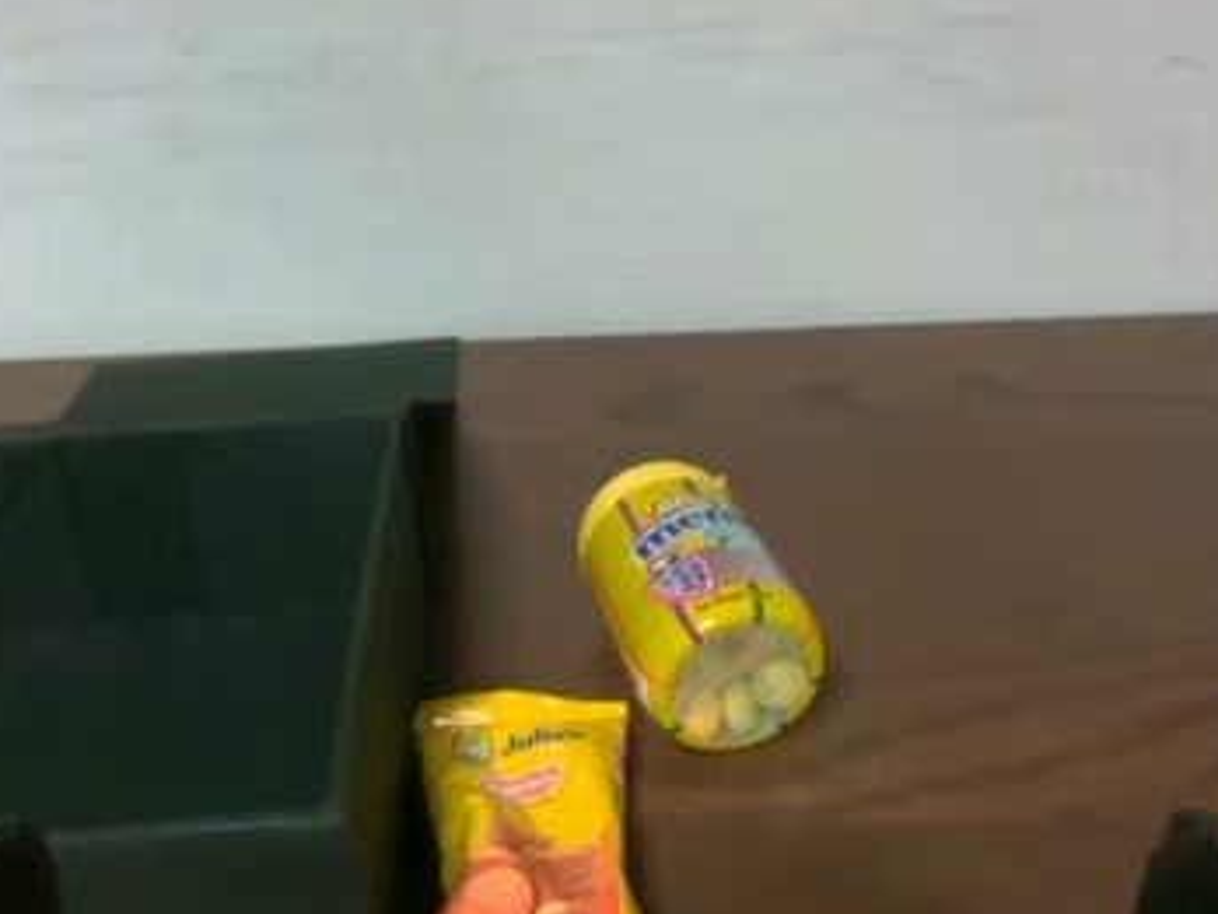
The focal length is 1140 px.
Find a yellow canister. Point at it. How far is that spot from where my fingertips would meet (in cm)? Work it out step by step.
Where the fingertips would meet: at (579, 903), depth ≈ 9.5 cm
Yellow canister: at (712, 618), depth ≈ 31.2 cm
Ahead = object depth − fingertip depth = 31.2 − 9.5 = 21.7 cm
Right of the fingertips ≈ 3.6 cm
Down from the fingertips ≈ 0.1 cm
Distance = √(ahead² + right² + down²) = √(21.7² + 3.6² + 0.1²) = 22.0 cm
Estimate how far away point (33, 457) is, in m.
0.37
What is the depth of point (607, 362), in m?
0.59
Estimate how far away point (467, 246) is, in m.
0.60
